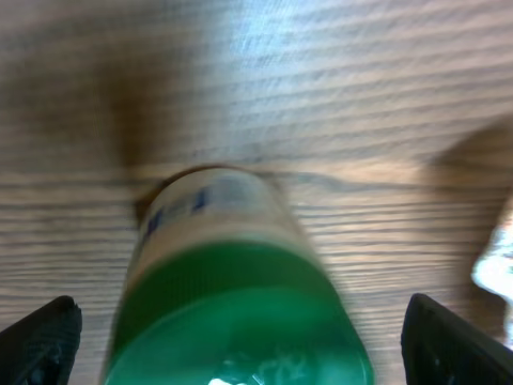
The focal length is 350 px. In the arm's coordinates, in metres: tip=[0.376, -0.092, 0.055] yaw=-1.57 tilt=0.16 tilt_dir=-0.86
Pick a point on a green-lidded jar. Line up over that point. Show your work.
Green-lidded jar: pixel (233, 319)
Spot straight below the gripper: (211, 220)
Error right in the picture: about -0.002 m
Error up in the picture: about 0.019 m (as if seen from straight overhead; perspective puts the point's pixel below the landing spot)
Picture right, in the arm's axes = (cos(yaw), sin(yaw)) = (cos(-1.57), sin(-1.57)) = (0.001, -1.000)
Picture up, in the arm's axes = (-sin(yaw), cos(yaw)) = (1.000, 0.001)
Move = error right * picture right + error up * picture up = -0.002 * (0.001, -1.000) + 0.019 * (1.000, 0.001) = (0.019, 0.002) m
New position = tip + move = (0.376, -0.092) + (0.019, 0.002) = (0.395, -0.090) m
Length of the move = sqrt(0.019^2 + 0.002^2) = 0.019 m
Lined up before moving (within 0.02 m)? 0.019 < 0.02, so yes
